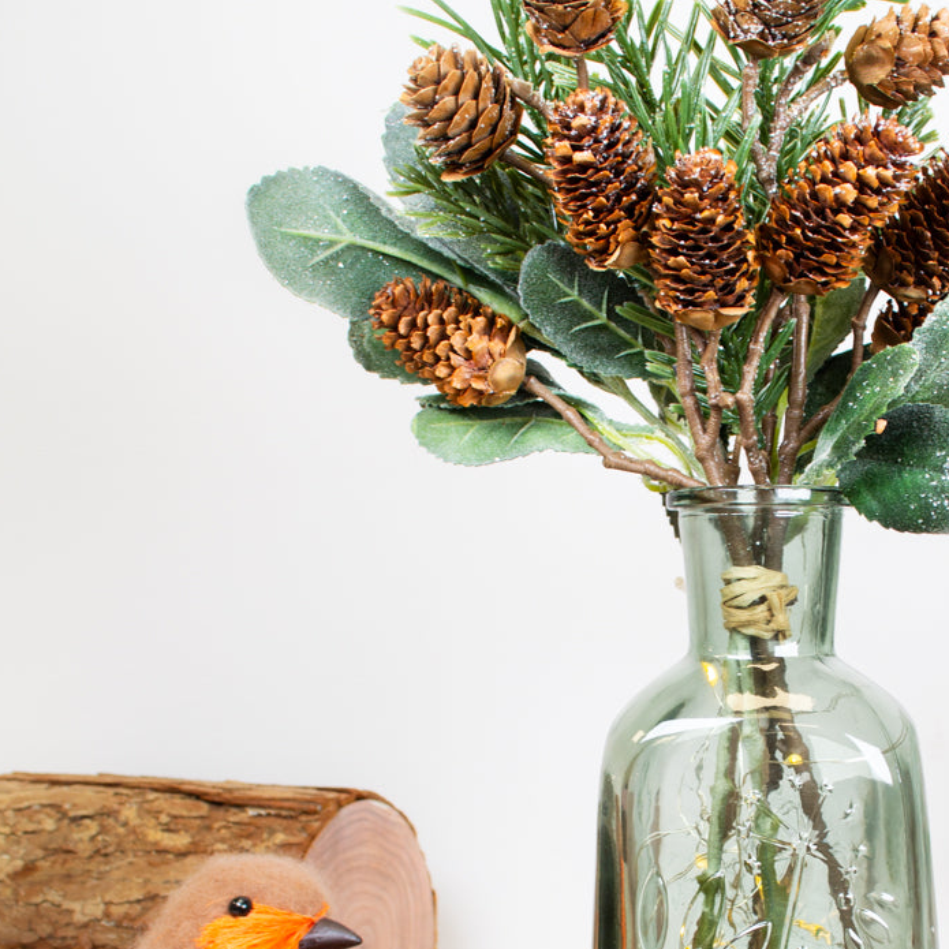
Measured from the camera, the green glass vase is 0.554 meters away.
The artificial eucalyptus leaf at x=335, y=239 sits 0.577 meters from the camera.
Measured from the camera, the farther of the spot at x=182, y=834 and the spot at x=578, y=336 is the spot at x=182, y=834.
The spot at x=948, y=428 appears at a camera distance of 0.544 meters.
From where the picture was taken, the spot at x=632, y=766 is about 0.565 meters away.
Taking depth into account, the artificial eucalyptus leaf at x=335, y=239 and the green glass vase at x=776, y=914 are 0.191 meters apart.
